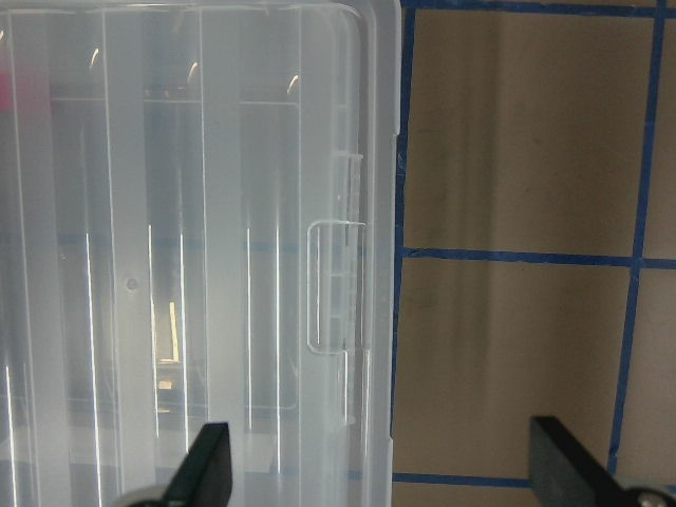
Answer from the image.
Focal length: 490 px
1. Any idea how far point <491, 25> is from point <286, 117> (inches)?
roughly 9.1 inches
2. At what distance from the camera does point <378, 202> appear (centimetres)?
About 32.6 centimetres.
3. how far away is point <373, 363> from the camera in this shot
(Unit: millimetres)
That's 337 millimetres.
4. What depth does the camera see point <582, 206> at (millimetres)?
Point <582, 206> sits about 482 millimetres away.
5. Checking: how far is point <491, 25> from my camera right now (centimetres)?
Point <491, 25> sits about 46.5 centimetres away.
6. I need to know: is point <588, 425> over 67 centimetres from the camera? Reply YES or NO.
NO
